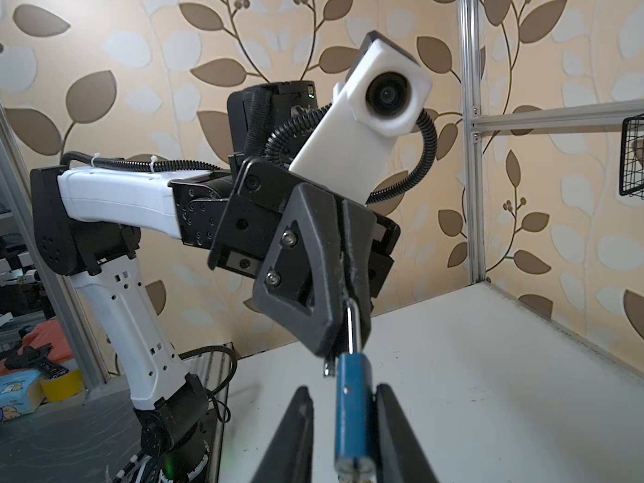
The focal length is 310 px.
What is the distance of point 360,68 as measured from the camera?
141mm

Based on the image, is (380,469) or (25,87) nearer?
(380,469)

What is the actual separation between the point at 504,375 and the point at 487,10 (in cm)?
76.2

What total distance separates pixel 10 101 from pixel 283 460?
33.75 inches

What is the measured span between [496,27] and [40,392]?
4.249 feet

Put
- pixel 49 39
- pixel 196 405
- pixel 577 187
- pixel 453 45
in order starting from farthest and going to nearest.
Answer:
pixel 453 45
pixel 49 39
pixel 577 187
pixel 196 405

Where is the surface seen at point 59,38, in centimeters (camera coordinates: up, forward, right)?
(36.3, 61.1, -49.7)

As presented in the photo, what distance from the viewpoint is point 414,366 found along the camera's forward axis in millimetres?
635

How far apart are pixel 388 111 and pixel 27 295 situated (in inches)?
59.11

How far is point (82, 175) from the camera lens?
343 mm

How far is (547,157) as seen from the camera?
619mm

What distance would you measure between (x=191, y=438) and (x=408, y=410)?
13.85 inches

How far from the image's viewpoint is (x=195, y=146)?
2.287ft

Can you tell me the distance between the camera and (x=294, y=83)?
220 millimetres

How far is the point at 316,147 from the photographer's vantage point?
0.17 meters

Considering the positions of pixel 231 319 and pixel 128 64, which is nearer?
pixel 128 64

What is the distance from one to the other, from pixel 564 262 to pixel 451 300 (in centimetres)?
27.4

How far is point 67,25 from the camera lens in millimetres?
607

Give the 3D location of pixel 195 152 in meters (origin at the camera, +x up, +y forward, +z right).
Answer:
(0.187, 0.701, -0.275)

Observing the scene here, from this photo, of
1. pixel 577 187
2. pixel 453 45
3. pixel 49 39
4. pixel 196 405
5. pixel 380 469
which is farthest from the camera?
pixel 453 45

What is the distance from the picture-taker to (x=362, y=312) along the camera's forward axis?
112mm

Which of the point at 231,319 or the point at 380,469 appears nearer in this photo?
the point at 380,469

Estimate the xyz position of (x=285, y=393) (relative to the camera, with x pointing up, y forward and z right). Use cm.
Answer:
(-28.1, 64.0, -6.8)
